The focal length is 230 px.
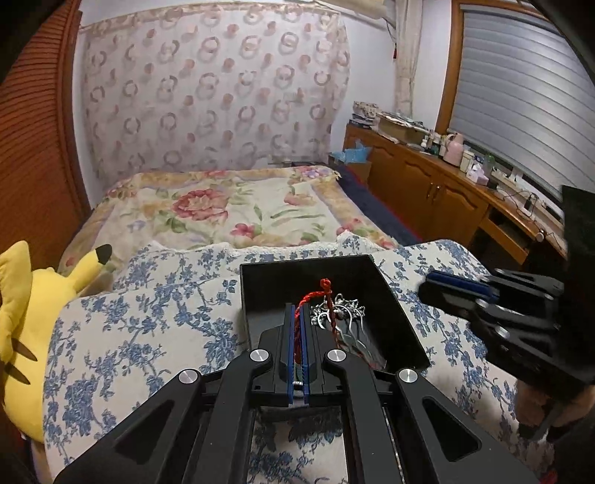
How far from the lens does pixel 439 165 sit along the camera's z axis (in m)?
1.189

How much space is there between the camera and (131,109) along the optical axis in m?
1.158

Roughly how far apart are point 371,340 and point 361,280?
0.207 feet

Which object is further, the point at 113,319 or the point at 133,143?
the point at 133,143

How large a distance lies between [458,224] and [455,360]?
1245mm

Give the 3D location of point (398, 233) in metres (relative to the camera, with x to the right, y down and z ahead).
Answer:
(0.423, -0.084, 0.896)

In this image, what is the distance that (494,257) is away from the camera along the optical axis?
112.7cm

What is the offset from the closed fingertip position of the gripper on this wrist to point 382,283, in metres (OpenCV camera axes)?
(0.079, -0.007, 0.073)

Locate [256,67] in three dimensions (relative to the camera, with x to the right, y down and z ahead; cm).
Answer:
(-32.3, -146.8, 134.7)

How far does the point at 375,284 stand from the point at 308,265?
0.226ft

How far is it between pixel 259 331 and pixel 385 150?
1771 mm

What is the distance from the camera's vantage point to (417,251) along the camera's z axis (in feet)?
1.108

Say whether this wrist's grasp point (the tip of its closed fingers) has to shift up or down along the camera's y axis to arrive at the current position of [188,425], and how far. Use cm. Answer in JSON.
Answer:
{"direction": "down", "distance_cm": 1.6}

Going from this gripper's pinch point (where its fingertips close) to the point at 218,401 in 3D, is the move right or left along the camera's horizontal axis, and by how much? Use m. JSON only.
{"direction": "left", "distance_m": 0.024}

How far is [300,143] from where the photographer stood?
1.899m

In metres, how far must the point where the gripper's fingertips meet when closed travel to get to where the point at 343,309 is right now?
0.110

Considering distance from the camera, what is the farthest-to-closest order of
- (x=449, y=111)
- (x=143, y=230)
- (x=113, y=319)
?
(x=449, y=111) > (x=143, y=230) > (x=113, y=319)

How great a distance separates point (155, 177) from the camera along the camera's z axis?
100.8 centimetres

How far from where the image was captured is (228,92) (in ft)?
4.661

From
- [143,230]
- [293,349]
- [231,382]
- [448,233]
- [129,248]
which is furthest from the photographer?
[448,233]

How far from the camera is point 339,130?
1.955m

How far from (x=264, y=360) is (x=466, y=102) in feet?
6.905

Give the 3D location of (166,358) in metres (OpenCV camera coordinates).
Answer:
(-0.121, 0.097, 0.170)

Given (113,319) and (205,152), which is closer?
(113,319)

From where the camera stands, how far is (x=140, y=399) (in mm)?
133

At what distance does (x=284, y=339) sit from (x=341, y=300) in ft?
0.504

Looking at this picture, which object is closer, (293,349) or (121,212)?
(293,349)
